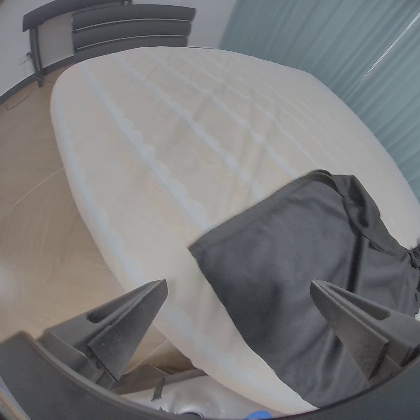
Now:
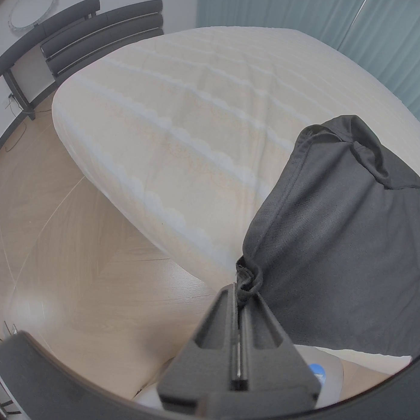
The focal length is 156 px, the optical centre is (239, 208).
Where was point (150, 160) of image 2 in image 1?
[121, 194]
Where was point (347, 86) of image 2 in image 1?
[345, 141]
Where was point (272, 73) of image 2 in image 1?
[275, 117]
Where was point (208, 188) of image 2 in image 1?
[174, 242]
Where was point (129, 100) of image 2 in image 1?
[120, 113]
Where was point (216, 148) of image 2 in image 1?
[193, 196]
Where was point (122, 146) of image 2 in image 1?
[98, 167]
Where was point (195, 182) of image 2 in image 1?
[162, 231]
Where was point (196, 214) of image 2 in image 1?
[157, 268]
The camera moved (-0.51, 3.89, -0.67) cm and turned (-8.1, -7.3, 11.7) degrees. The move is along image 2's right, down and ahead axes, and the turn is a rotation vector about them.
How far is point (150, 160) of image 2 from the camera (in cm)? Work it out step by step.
Same point in image 1: (121, 194)
Lens distortion: too large to triangulate
Depth by eye ≈ 14.6 cm
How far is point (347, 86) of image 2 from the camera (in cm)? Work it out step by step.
Same point in image 1: (345, 141)
Lens distortion: too large to triangulate
Depth by eye ≈ 32.5 cm
